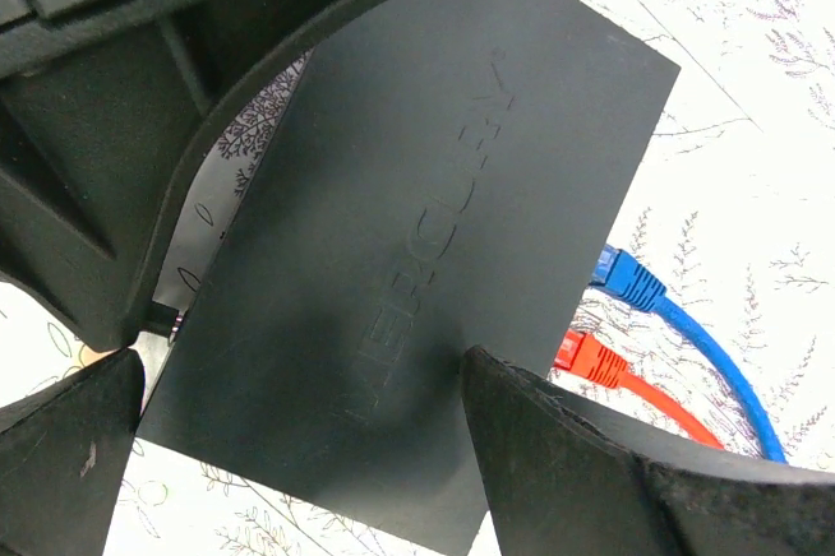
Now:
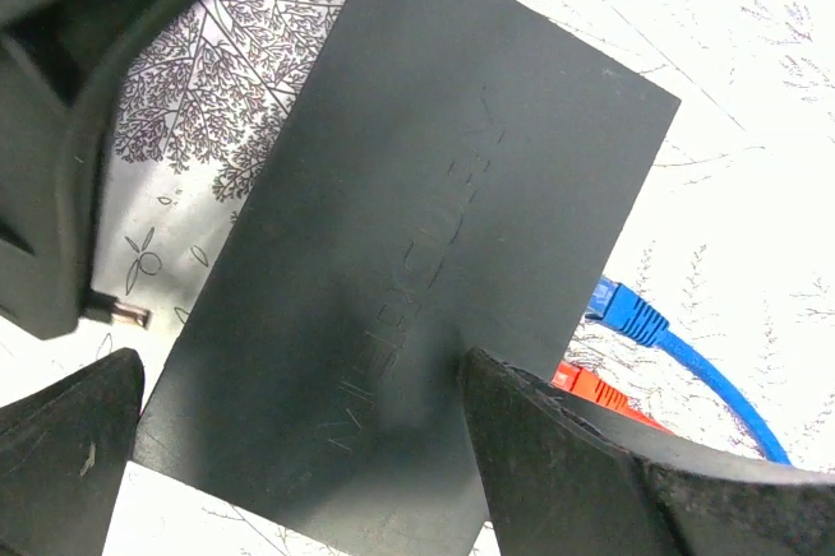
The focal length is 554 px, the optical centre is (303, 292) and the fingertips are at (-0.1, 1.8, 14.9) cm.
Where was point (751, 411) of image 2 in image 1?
[735, 374]
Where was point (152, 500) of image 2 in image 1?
[156, 471]
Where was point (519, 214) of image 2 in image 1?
[528, 181]
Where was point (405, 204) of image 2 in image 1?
[417, 171]
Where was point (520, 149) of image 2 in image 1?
[528, 116]
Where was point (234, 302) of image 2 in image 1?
[241, 287]
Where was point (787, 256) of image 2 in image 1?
[769, 225]
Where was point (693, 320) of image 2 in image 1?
[684, 286]
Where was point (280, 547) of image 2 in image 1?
[285, 513]
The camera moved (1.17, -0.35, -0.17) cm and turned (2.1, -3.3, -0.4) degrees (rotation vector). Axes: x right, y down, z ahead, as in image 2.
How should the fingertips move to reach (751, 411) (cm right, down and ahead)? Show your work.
In image 1: (735, 374)
Lens distortion: small
Without the rotation = (735, 374) rotated by (-2.1, 3.3, 0.4) degrees = (791, 403)
Disparity in x = 791 − 751 = 40 px
Pixels from centre = 791 − 303 = 488 px
Depth = (focal length × move right − pixels from centre × move ahead) ÷ disparity = (554 × 1.17 − 488 × (-0.17)) ÷ 40 = (648.18 − (-82.96)) ÷ 40 = 731.14 ÷ 40 = 18.3 cm
Right of the camera ≈ 15.0 cm
Down from the camera ≈ 4.0 cm
From the fingertips = (right, down, depth) − fingertips = (15.0, 4.0, 18.3) − (-0.1, 1.8, 14.9) = (15.1, 2.2, 3.4) cm
Between the fingers? no
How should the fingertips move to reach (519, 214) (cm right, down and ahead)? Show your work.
In image 1: (528, 181)
Lens distortion: small
Without the rotation = (528, 181) rotated by (-2.1, 3.3, 0.4) degrees = (565, 201)
Disparity in x = 565 − 519 = 46 px
Pixels from centre = 565 − 303 = 262 px
Depth = (focal length × move right − pixels from centre × move ahead) ÷ disparity = (554 × 1.17 − 262 × (-0.17)) ÷ 46 = (648.18 − (-44.54)) ÷ 46 = 692.72 ÷ 46 = 15.1 cm
Right of the camera = (x − centre x) × depth ÷ focal length = (519 − 303) × 15.1 ÷ 554 = 5.9 cm
Down from the camera = (y − centre y) × depth ÷ focal length = (214 − 292) × 15.1 ÷ 554 = -2.1 cm
From the fingertips = (right, down, depth) − fingertips = (5.9, -2.1, 15.1) − (-0.1, 1.8, 14.9) = (6.0, -3.9, 0.2) cm
Between the fingers? no
